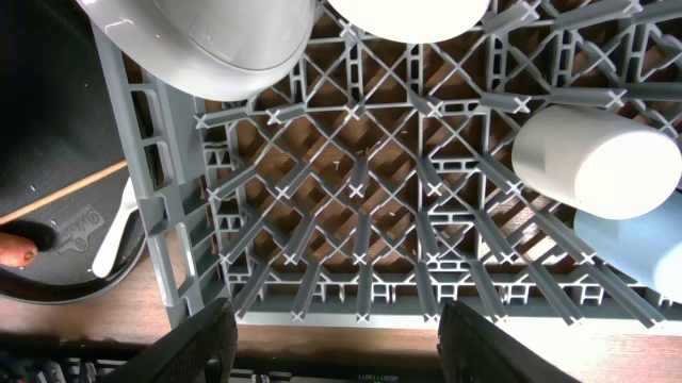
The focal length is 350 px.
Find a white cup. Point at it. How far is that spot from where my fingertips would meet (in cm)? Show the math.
Where the fingertips would meet: at (337, 318), depth ≈ 9.5 cm
White cup: at (593, 159), depth ≈ 19.1 cm
Forward = object depth - fingertip depth = 19.1 - 9.5 = 9.6 cm
Right of the fingertips ≈ 14.2 cm
Down from the fingertips ≈ -5.3 cm
Distance = √(forward² + right² + down²) = √(9.6² + 14.2² + (-5.3)²) = 17.9 cm
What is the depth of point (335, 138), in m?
0.294
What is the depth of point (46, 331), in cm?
42.8
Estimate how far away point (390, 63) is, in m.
0.269
